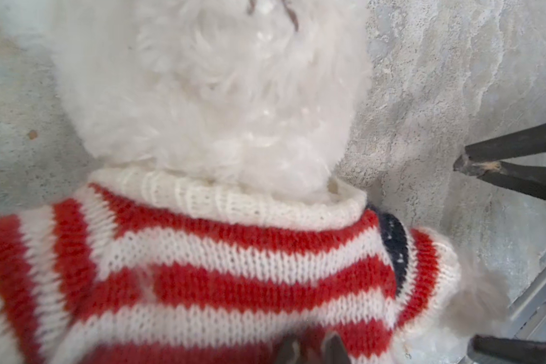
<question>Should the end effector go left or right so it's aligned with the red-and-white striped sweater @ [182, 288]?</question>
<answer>Left.</answer>
